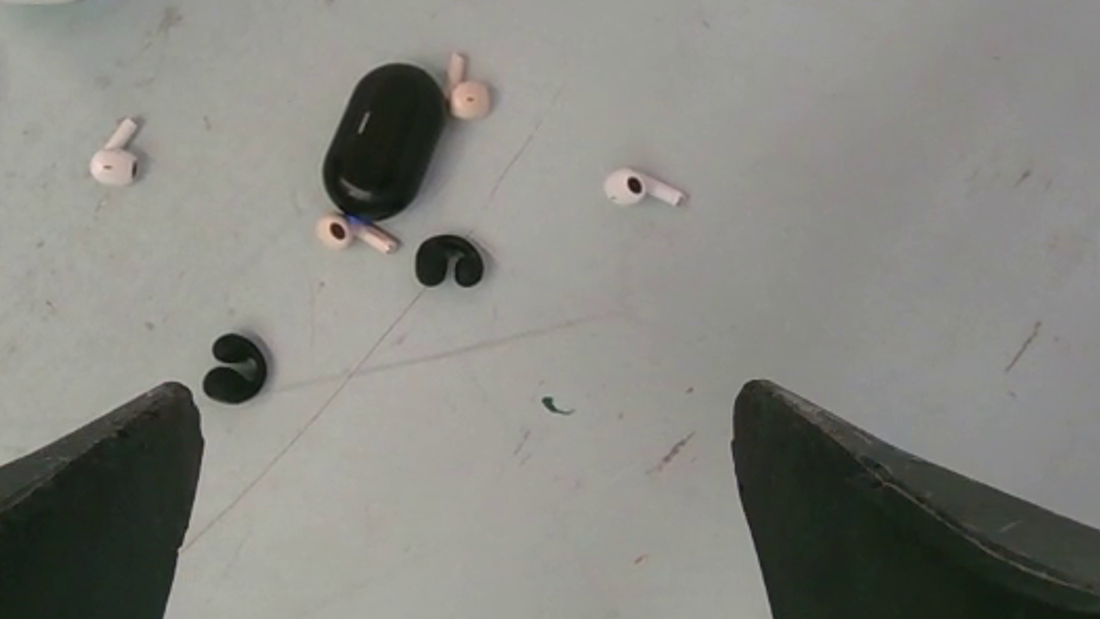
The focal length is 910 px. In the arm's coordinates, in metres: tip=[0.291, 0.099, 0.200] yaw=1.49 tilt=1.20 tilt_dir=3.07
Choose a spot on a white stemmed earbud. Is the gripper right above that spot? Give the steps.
White stemmed earbud: pixel (336, 229)
Spot straight below the gripper: (486, 506)
Error right in the image ≈ -0.058 m
Error up in the image ≈ 0.107 m
Image right, in the arm's axes = (cos(yaw), sin(yaw)) = (cos(1.49), sin(1.49)) = (0.081, 0.997)
Image up, in the arm's axes = (-sin(yaw), cos(yaw)) = (-0.997, 0.081)
Move = error right × image right + error up × image up = -0.058 × (0.081, 0.997) + 0.107 × (-0.997, 0.081) = (-0.111, -0.049) m
Target = tip + move = (0.291, 0.099) + (-0.111, -0.049) = (0.180, 0.050) m
Length of the move = √((-0.111)² + (-0.049)²) = 0.121 m
Lined up (within 0.02 m)? 0.121 ≥ 0.02, so no
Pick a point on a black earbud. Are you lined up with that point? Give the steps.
Black earbud: pixel (448, 248)
Spot straight below the gripper: (486, 506)
Error right in the image ≈ -0.014 m
Error up in the image ≈ 0.098 m
Image right, in the arm's axes = (cos(yaw), sin(yaw)) = (cos(1.49), sin(1.49)) = (0.081, 0.997)
Image up, in the arm's axes = (-sin(yaw), cos(yaw)) = (-0.997, 0.081)
Move = error right × image right + error up × image up = -0.014 × (0.081, 0.997) + 0.098 × (-0.997, 0.081) = (-0.099, -0.006) m
Target = tip + move = (0.291, 0.099) + (-0.099, -0.006) = (0.192, 0.093) m
Length of the move = √((-0.099)² + (-0.006)²) = 0.099 m
Lined up (within 0.02 m)? 0.099 ≥ 0.02, so no
